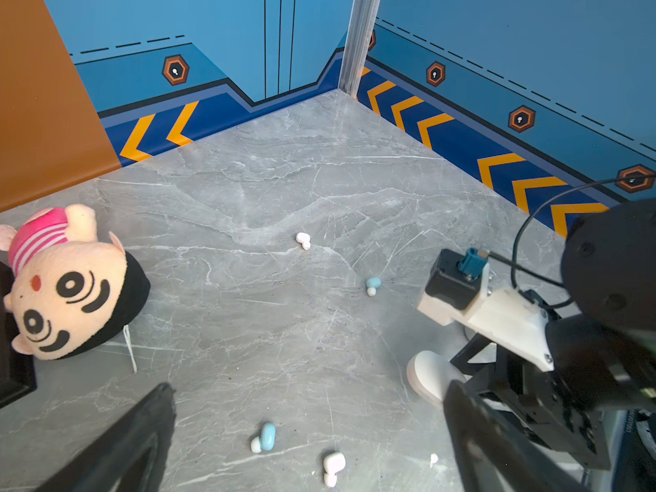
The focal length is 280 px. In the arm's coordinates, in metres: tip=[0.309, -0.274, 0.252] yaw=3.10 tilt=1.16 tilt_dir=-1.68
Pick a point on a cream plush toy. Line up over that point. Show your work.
Cream plush toy: pixel (69, 291)
Going straight down, the gripper lands at: (275, 456)
Offset right in the image ≈ -0.199 m
Offset up in the image ≈ 0.109 m
Image right, in the arm's axes = (cos(yaw), sin(yaw)) = (cos(3.10), sin(3.10)) = (-0.999, 0.042)
Image up, in the arm's axes = (-sin(yaw), cos(yaw)) = (-0.042, -0.999)
Move = offset right · image right + offset up · image up = -0.199 · (-0.999, 0.042) + 0.109 · (-0.042, -0.999) = (0.194, -0.117) m
New position = tip + move = (0.309, -0.274) + (0.194, -0.117) = (0.503, -0.391) m
Distance to move = √(0.194² + (-0.117)²) = 0.227 m
Lined up before moving (within 0.02 m)? 0.227 ≥ 0.02, so no
